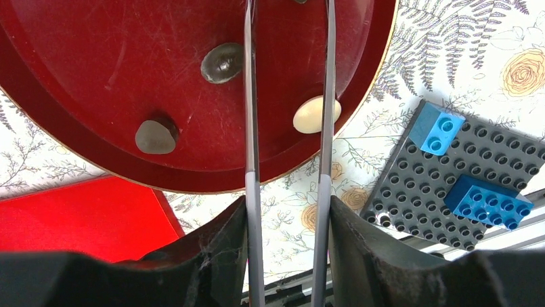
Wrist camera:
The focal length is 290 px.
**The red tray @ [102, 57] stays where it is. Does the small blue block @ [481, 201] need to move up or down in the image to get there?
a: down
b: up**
b

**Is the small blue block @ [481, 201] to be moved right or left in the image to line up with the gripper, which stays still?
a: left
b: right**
a

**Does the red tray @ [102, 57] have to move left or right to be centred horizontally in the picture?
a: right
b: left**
a

